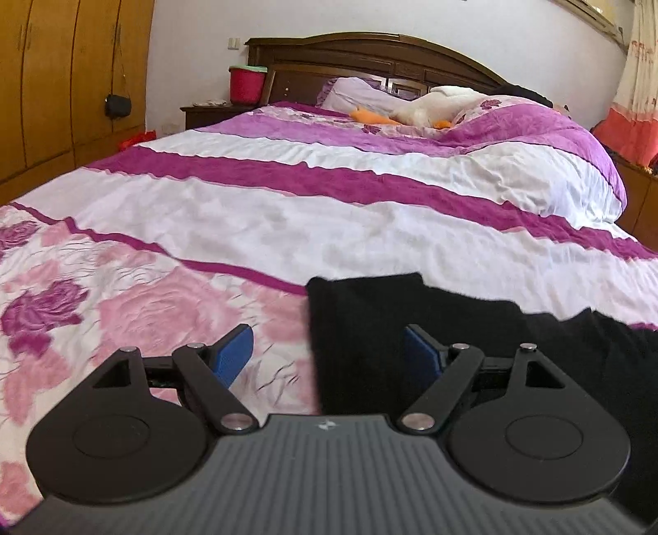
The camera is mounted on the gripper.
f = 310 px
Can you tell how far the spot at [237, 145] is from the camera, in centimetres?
75.3 cm

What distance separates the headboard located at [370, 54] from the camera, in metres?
1.645 m

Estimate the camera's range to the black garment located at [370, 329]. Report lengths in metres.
0.207 m

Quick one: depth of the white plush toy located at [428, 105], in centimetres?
130.1 cm

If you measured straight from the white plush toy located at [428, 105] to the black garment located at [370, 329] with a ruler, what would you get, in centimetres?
142.0 cm

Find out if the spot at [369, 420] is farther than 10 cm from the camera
no

